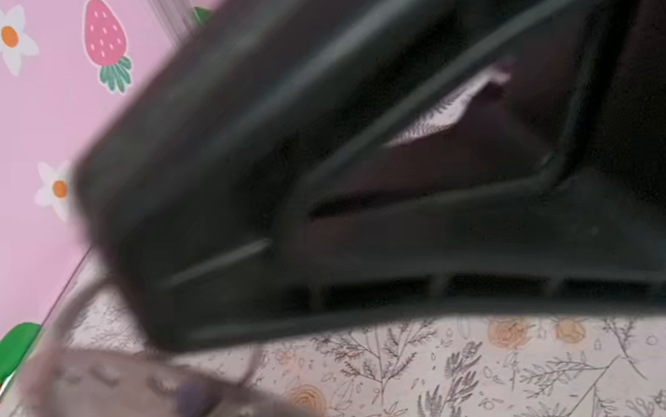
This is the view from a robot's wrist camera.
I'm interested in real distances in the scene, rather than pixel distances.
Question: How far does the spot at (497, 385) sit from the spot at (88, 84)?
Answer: Around 562 mm.

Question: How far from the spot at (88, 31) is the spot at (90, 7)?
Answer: 26 mm or so.

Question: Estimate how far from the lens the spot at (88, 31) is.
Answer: 691 mm or so.

